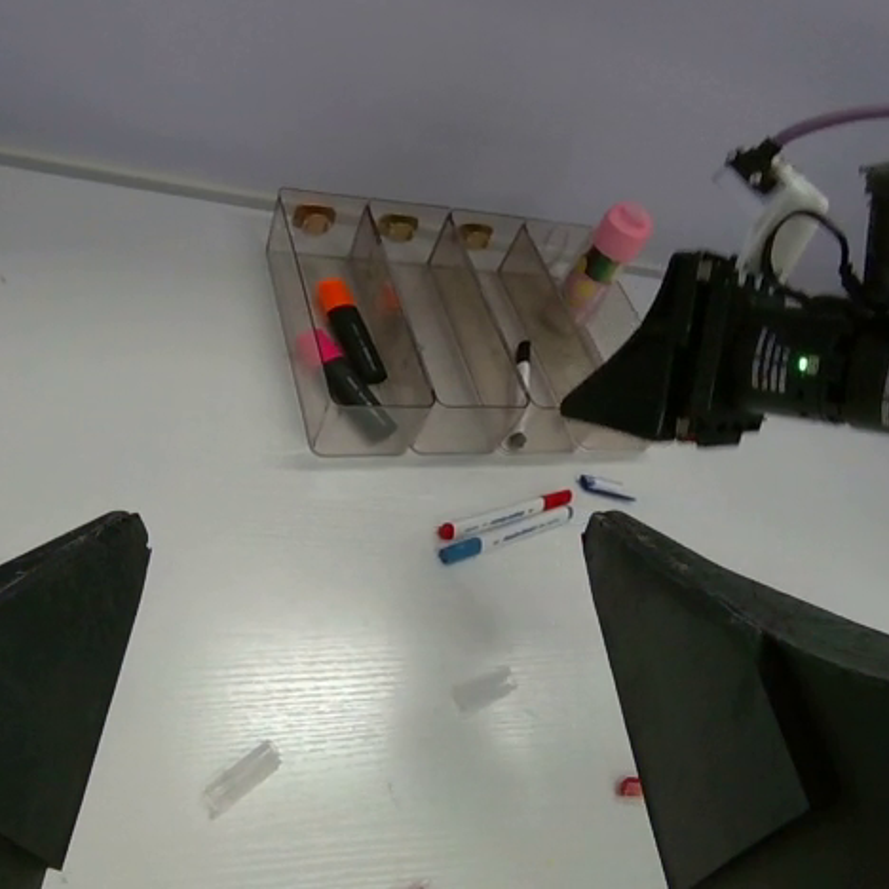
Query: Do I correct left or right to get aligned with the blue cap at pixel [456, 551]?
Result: right
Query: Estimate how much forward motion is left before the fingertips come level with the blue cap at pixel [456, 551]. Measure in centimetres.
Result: about 18.6 cm
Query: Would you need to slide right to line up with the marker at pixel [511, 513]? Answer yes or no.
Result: yes
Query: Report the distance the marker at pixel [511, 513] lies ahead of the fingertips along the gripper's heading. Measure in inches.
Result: about 9.0 in
